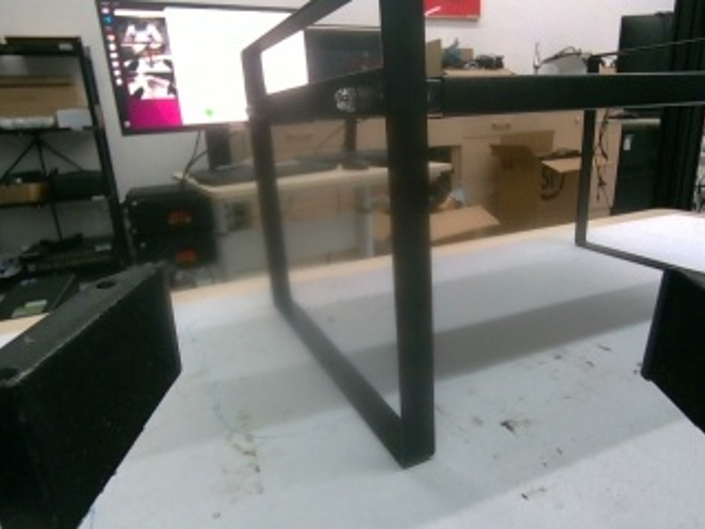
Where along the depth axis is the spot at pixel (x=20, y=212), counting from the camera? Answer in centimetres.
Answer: 280.5 centimetres.
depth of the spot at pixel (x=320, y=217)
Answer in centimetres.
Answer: 27.5 centimetres.
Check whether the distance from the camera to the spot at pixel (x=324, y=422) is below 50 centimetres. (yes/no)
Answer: Yes.
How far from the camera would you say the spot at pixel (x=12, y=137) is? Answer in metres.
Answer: 2.690 metres.
